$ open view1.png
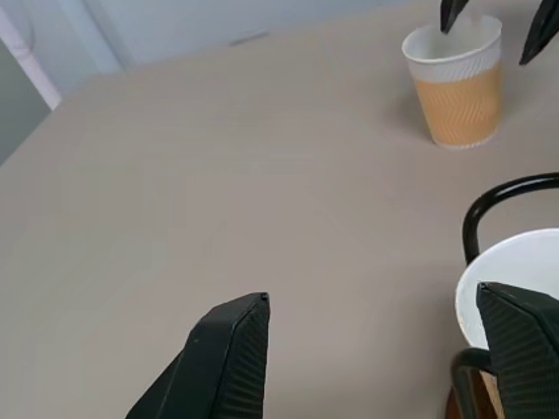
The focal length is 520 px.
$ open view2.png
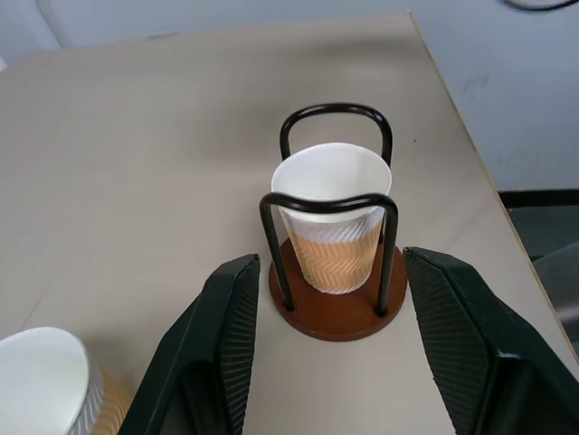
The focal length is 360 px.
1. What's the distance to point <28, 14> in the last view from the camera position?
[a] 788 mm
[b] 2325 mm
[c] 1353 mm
[a] 788 mm
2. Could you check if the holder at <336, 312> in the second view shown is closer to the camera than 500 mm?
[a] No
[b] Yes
[b] Yes
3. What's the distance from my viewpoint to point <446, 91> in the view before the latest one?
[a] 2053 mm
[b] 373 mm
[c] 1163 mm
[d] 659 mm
[b] 373 mm
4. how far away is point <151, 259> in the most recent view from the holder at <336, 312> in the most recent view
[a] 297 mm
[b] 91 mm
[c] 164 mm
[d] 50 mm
[c] 164 mm
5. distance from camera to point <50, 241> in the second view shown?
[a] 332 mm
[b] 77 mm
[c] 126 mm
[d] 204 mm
[a] 332 mm
